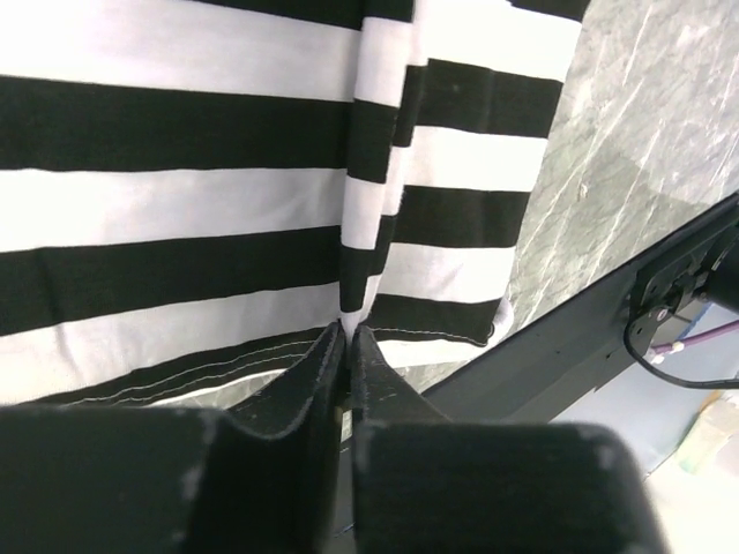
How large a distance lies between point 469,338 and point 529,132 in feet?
0.26

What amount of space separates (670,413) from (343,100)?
636 millimetres

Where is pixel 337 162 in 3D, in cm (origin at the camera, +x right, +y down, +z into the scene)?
(-0.9, -3.5, 13.4)

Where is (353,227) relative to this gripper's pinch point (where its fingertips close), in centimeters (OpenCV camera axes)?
(0.2, -3.4, -0.9)

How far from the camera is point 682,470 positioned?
28.06 inches

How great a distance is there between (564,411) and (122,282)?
0.33 m

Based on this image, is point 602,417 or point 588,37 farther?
point 602,417

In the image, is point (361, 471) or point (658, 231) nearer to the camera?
point (361, 471)

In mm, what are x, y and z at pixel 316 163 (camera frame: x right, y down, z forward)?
(-15, -34, 131)

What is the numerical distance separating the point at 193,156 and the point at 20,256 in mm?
46

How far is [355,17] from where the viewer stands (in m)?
0.12

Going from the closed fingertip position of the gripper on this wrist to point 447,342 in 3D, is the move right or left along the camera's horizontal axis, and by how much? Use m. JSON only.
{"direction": "right", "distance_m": 0.037}

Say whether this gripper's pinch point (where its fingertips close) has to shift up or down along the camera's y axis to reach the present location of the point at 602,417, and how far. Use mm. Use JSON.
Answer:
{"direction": "down", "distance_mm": 108}

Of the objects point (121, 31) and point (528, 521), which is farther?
point (121, 31)

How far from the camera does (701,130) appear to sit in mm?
255

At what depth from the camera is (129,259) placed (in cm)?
11.7

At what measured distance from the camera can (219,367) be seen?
0.15 metres

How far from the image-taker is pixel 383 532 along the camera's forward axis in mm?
29

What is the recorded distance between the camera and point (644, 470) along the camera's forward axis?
0.66 m

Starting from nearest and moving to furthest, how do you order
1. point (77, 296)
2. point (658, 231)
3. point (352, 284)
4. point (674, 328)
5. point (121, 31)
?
point (121, 31), point (77, 296), point (352, 284), point (658, 231), point (674, 328)

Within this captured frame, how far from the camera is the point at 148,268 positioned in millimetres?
121

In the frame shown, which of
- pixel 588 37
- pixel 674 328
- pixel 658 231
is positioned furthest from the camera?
pixel 674 328

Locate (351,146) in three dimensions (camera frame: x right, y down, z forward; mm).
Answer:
(-5, -39, 131)

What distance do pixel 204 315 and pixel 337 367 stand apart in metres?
0.05

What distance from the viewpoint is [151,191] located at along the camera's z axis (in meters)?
0.11

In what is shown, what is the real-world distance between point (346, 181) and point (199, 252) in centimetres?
4.7

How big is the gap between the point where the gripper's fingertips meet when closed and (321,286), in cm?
1.8
